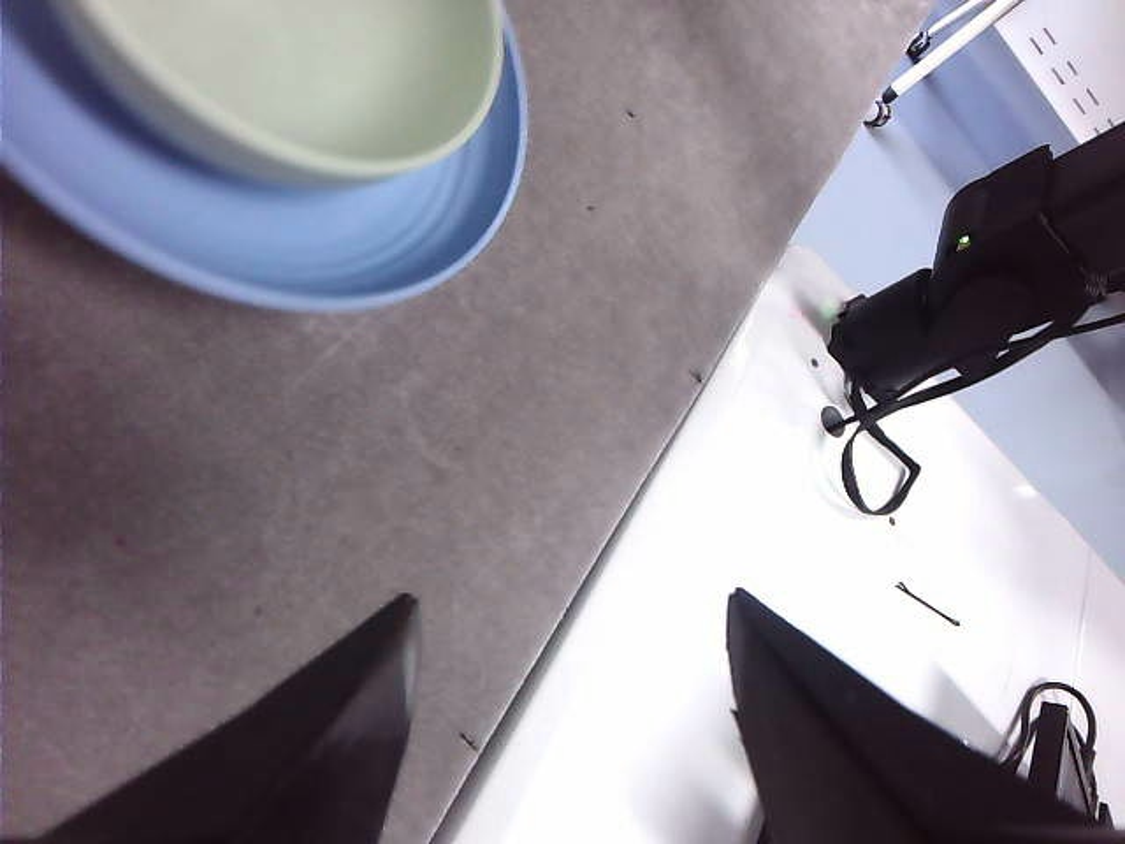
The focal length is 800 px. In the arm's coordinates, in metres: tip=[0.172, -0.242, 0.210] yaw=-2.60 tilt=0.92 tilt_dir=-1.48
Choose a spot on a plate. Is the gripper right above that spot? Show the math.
Plate: pixel (354, 238)
Where the gripper would land: (305, 718)
Gap right in the image ~ -0.010 m (measured parallel to the ground, though from here the point appears right of the landing spot)
Gap up in the image ~ 0.186 m
Image right, in the arm's axes = (cos(yaw), sin(yaw)) = (cos(-2.60), sin(-2.60)) = (-0.857, -0.516)
Image up, in the arm's axes = (-sin(yaw), cos(yaw)) = (0.516, -0.857)
Move = gap right * image right + gap up * image up = -0.010 * (-0.857, -0.516) + 0.186 * (0.516, -0.857) = (0.105, -0.154) m
Goal = tip + move = (0.172, -0.242) + (0.105, -0.154) = (0.277, -0.396) m
Distance to move = sqrt(0.105**2 + (-0.154)**2) = 0.186 m
Lined up (within 0.02 m)? 0.186 >= 0.02, so no
